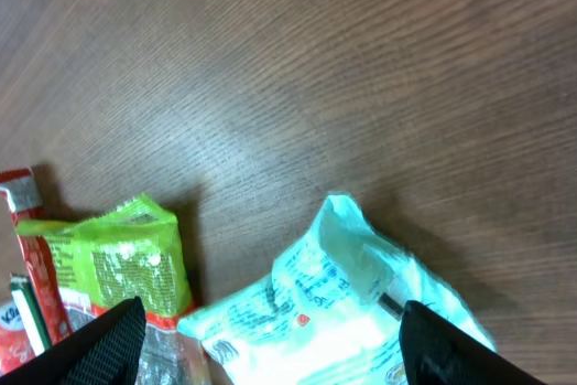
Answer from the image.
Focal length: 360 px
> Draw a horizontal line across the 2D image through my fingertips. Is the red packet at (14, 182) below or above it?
above
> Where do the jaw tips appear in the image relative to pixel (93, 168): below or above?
below
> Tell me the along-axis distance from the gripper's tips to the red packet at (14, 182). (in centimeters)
16.6 cm
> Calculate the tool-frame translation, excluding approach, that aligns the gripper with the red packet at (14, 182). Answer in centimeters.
19.1 cm left; 3.6 cm down
